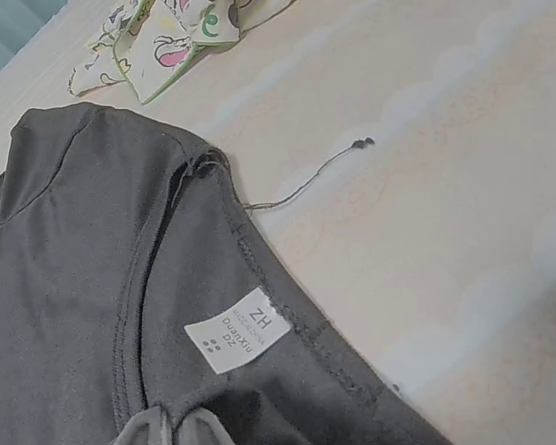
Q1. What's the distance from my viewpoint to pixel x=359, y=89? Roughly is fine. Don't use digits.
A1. Seventeen centimetres

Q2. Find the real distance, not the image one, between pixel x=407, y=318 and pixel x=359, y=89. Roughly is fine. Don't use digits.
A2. Ten centimetres

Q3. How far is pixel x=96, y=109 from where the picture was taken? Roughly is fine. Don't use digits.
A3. Twenty-five centimetres

